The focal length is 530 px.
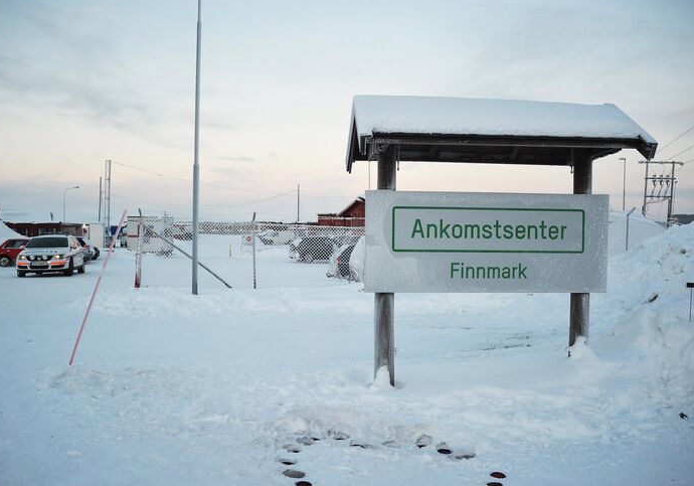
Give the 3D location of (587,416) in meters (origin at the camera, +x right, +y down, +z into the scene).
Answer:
(2.41, 1.73, 5.31)

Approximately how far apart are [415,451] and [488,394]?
62.0 inches

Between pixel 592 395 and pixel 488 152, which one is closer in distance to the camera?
pixel 592 395

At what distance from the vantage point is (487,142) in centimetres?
595

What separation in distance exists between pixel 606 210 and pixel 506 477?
3831 millimetres

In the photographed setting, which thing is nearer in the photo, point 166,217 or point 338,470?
point 338,470

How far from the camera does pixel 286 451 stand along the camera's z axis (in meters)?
4.59

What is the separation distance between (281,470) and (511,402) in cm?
271

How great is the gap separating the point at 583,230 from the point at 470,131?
77.2 inches

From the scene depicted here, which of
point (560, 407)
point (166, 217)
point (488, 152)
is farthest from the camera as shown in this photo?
point (166, 217)

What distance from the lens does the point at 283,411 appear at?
5461mm

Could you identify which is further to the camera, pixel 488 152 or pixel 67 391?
pixel 488 152

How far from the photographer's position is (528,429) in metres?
5.06

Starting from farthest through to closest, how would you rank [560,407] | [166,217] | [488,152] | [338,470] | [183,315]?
1. [166,217]
2. [183,315]
3. [488,152]
4. [560,407]
5. [338,470]

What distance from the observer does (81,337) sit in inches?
368

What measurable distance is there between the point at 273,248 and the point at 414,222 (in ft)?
160

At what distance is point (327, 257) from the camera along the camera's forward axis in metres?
32.9

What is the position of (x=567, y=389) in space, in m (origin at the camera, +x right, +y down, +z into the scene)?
(2.45, 1.63, 5.90)

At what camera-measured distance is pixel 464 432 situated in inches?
196

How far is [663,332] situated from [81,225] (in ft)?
220

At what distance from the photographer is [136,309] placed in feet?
40.9

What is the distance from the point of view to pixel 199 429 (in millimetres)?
5045

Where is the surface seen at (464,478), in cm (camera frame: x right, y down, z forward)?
(90, 181, 407)
